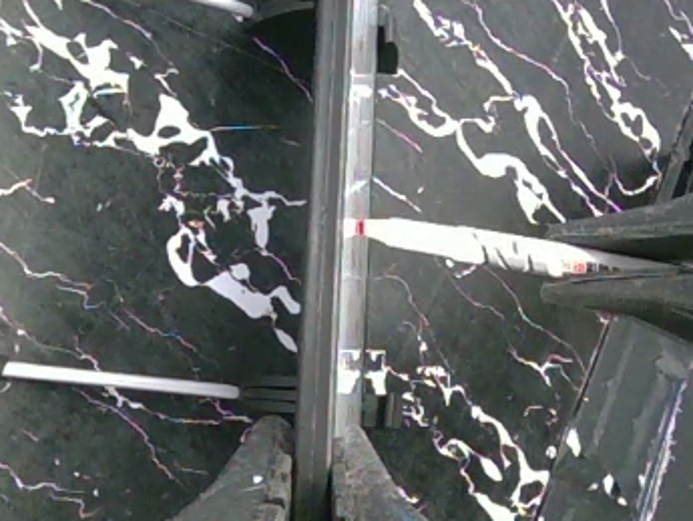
(1) From the point at 507,495, how far is the point at 452,340?
A) 11.8 centimetres B) 18.3 centimetres C) 7.6 centimetres
Solution: C) 7.6 centimetres
(2) From the point at 609,330, how far is the point at 330,17?
A) 54.9 centimetres B) 36.2 centimetres
Solution: B) 36.2 centimetres
(3) From the point at 203,107, how far is the point at 467,35?
A) 11.1 centimetres B) 5.0 centimetres C) 7.4 centimetres D) 16.5 centimetres
Solution: D) 16.5 centimetres
(4) Between the point at 452,340 and the point at 67,17, which is further from where the shot was taken?
A) the point at 67,17 B) the point at 452,340
Solution: B) the point at 452,340
(5) Where along the depth axis is the point at 203,107, counting from the camera?
A) 142.2 centimetres B) 70.0 centimetres C) 17.0 centimetres D) 34.5 centimetres
Solution: D) 34.5 centimetres
(6) Can you tell how far the point at 467,35 is from the camera?
A) 173.4 centimetres B) 88.3 centimetres C) 44.9 centimetres
Solution: C) 44.9 centimetres
